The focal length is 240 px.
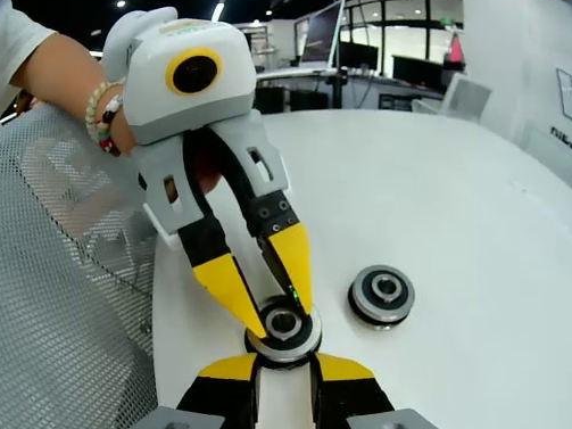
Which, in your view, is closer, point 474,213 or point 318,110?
point 474,213

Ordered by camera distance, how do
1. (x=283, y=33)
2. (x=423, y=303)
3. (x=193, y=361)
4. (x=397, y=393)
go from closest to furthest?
(x=397, y=393), (x=193, y=361), (x=423, y=303), (x=283, y=33)

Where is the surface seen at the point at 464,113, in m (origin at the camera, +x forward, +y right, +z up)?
(1.247, 1.252, 0.756)

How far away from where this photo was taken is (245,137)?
0.14 m

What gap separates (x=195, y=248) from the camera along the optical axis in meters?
0.11

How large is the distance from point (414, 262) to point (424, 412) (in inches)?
4.70

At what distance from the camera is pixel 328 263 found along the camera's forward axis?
17.9 cm

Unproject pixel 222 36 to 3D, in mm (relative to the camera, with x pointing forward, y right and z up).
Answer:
(92, -31, 89)

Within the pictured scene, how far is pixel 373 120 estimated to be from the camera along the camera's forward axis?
1.797 ft

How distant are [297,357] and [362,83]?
7.402ft

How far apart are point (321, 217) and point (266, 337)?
134 millimetres

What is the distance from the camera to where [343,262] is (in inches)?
7.05

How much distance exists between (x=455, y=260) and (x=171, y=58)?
0.819ft

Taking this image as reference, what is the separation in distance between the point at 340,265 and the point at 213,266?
102 millimetres

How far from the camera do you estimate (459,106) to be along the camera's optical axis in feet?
3.97

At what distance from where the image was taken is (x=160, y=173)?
120 millimetres

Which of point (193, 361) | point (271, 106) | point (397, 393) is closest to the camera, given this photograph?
point (397, 393)

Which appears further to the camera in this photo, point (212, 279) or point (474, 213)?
point (474, 213)

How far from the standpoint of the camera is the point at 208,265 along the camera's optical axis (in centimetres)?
10.8

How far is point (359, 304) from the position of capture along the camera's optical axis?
130mm

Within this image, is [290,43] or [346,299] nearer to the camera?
[346,299]

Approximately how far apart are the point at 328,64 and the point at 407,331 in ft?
2.25

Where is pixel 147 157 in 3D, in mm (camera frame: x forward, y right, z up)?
(119, -79, 34)
